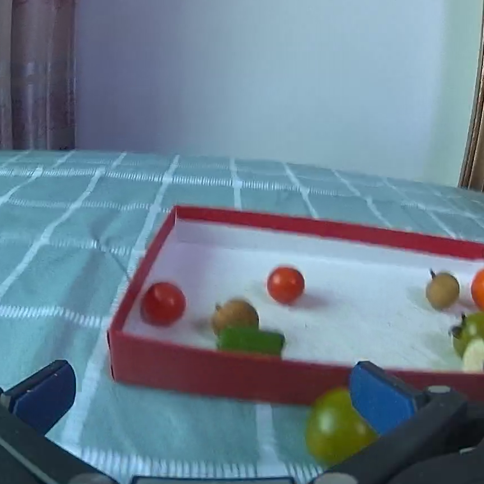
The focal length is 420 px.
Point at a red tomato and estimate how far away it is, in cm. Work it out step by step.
Location: (164, 300)
Edges: (141, 304), (185, 304)
Size in the image = 185 − 141 = 44 px
Actual size ≈ 2.7 cm
Depth = focal length × actual size / size in the image = 420 × 2.7 / 44 = 25.8 cm
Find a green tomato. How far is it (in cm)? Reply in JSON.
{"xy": [482, 326], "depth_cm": 22.7}
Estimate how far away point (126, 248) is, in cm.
35.5
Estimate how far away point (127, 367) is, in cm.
20.1
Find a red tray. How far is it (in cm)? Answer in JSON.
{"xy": [360, 308], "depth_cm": 29.2}
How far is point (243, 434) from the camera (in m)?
0.186
